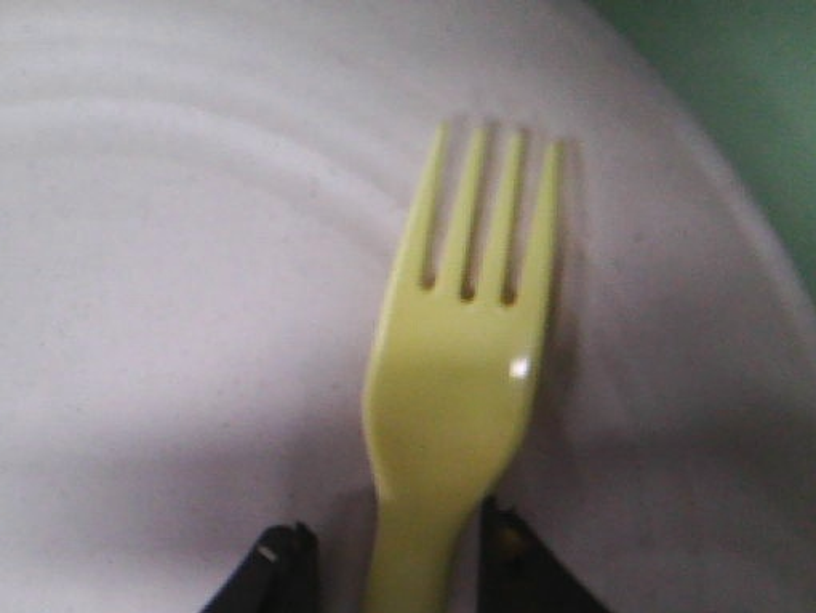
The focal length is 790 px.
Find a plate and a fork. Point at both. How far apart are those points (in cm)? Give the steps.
Plate: pixel (140, 204), depth ≈ 12.8 cm
Fork: pixel (460, 332), depth ≈ 11.8 cm
Gap across the image ≈ 5.5 cm
Depth gap = 12.8 - 11.8 = 1.0 cm
Total distance = √(gap across the image² + depth gap²) = √(5.5² + 1.0²) = 5.6 cm
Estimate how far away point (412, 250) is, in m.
0.119
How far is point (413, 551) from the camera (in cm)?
12.2
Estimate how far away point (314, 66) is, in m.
0.122
